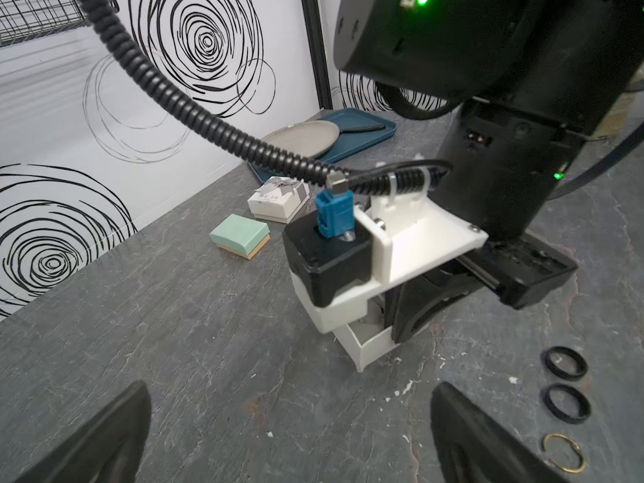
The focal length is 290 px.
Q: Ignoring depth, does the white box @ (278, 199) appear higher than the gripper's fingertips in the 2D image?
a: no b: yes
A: b
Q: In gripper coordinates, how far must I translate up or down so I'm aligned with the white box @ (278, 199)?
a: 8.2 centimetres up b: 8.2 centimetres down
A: b
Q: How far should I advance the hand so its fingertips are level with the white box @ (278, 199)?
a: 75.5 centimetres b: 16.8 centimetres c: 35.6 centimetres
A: c
